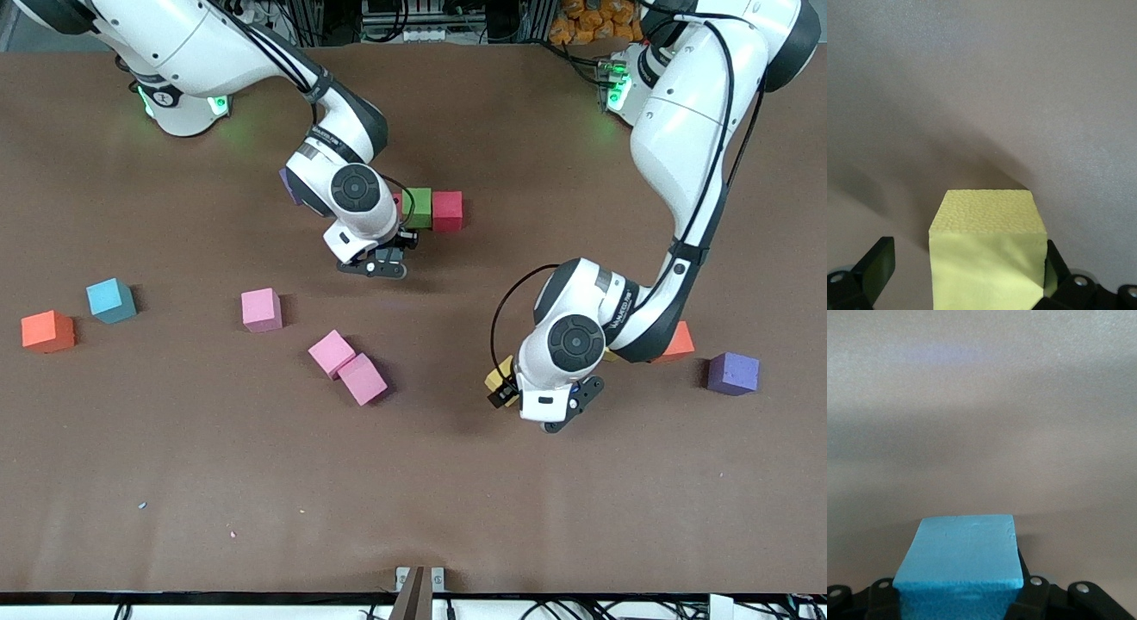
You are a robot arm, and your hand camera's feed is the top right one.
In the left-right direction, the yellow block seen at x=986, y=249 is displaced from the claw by 0.5 inches to the right.
